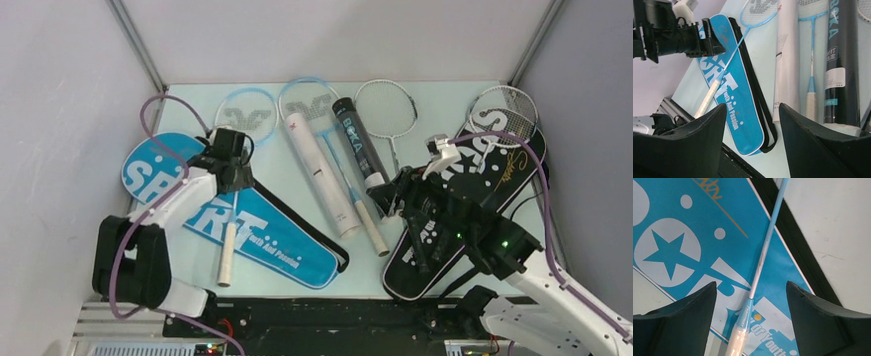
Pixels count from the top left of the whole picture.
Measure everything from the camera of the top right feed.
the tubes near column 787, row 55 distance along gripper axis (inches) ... 9.1
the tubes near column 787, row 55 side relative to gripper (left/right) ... right
